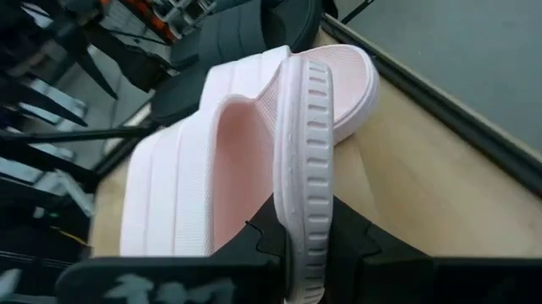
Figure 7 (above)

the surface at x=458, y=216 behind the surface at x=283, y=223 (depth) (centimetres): 18.3
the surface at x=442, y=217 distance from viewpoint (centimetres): 26.6
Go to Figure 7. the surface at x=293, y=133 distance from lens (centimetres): 8.1
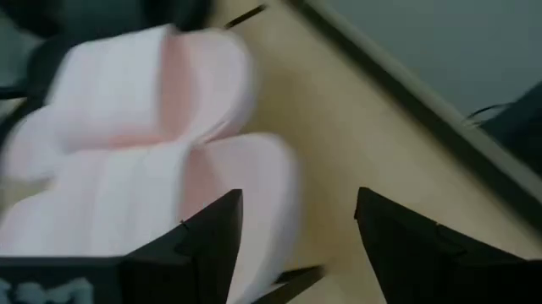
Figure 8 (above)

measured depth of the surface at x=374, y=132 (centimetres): 29.1
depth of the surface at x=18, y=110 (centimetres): 67.2
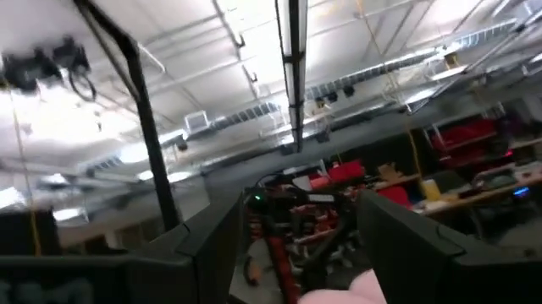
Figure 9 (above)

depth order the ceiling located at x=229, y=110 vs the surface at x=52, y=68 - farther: ceiling located at x=229, y=110
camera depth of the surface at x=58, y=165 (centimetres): 360.1
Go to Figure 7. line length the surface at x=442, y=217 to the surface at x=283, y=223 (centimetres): 25.5
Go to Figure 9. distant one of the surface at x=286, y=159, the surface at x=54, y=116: surface at x=286, y=159
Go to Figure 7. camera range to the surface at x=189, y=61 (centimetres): 36.3
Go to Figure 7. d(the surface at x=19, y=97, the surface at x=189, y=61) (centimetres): 18.4
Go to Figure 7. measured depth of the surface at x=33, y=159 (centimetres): 70.4
